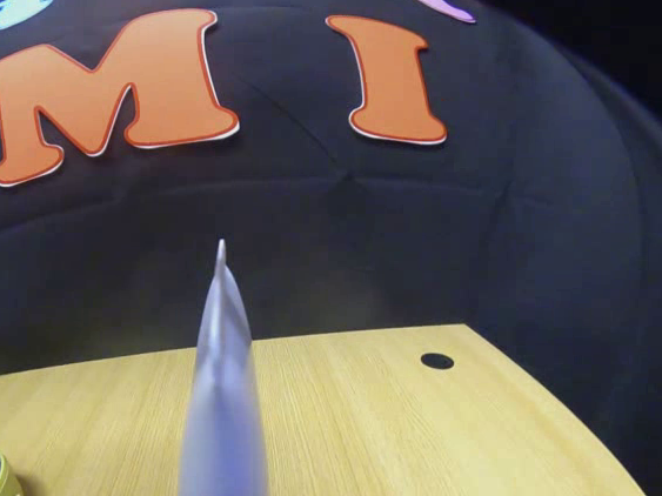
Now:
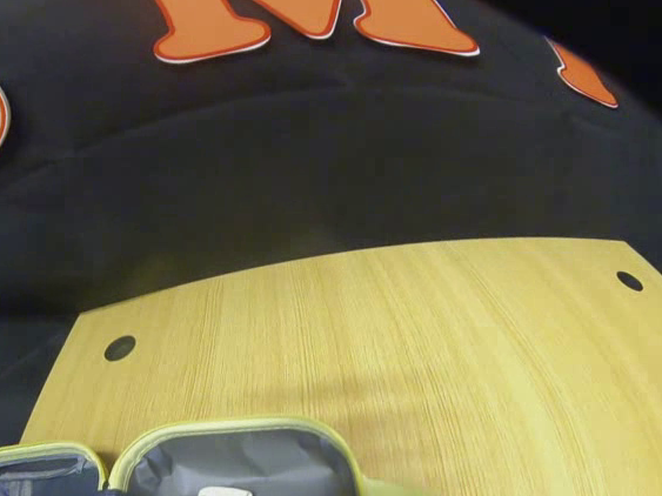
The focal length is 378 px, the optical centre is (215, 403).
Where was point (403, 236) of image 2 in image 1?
[184, 338]
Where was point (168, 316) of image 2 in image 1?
[3, 392]
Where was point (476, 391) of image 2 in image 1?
[165, 461]
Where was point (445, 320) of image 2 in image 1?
[179, 405]
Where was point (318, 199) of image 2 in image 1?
[103, 305]
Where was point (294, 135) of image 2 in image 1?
[80, 253]
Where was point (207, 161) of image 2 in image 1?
[25, 273]
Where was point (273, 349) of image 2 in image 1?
[43, 421]
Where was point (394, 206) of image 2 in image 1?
[168, 310]
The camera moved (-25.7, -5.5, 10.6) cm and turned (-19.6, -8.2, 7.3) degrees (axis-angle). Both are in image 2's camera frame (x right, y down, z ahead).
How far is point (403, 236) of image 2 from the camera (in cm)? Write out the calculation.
Match in image 1: (184, 338)
Lens distortion: too large to triangulate
Estimated depth ~ 43.2 cm
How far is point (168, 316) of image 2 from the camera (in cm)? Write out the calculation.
Match in image 1: (3, 392)
Lens distortion: too large to triangulate
Estimated depth ~ 55.3 cm
